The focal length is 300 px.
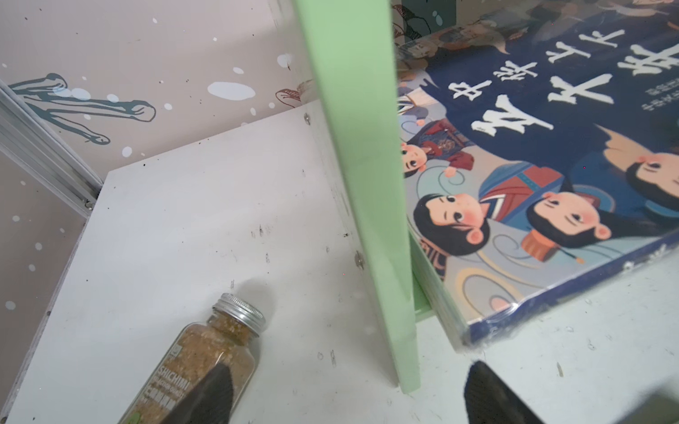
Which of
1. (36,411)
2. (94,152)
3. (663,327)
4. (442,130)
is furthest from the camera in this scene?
(94,152)

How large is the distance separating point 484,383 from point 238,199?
33.9 centimetres

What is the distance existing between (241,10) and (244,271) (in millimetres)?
312

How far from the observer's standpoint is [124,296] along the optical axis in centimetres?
32.2

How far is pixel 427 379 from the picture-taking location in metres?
0.218

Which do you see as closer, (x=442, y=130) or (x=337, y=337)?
(x=442, y=130)

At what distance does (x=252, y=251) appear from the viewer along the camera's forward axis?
0.321 metres

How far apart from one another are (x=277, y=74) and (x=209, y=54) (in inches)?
3.71

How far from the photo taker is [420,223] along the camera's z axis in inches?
4.53

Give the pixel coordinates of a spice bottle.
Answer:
(198, 368)

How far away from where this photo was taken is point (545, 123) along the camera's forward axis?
0.131m

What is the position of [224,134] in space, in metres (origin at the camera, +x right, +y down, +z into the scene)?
(-0.178, -0.114, 0.471)

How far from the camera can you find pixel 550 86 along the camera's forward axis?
0.476ft

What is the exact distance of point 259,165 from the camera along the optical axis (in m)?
0.406

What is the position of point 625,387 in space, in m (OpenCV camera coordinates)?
(0.182, 0.105, 0.191)

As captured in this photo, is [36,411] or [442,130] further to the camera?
[36,411]

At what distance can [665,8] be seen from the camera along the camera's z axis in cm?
16.4

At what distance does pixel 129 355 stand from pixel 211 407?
26.0 centimetres
